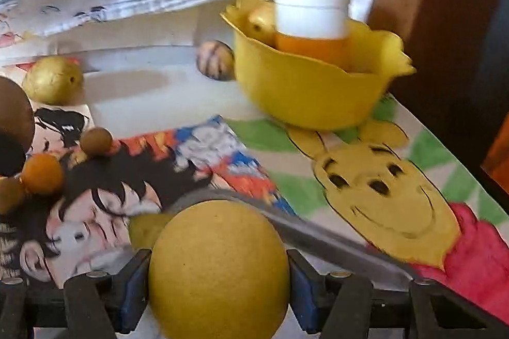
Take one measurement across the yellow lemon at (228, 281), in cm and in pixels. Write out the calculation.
Actual size ≈ 4.4 cm
Endpoints: (149, 281), (289, 281)
Size in pixels = 289 - 149 = 140 px
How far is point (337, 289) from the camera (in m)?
0.10
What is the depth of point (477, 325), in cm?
6.2
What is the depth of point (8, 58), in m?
0.39
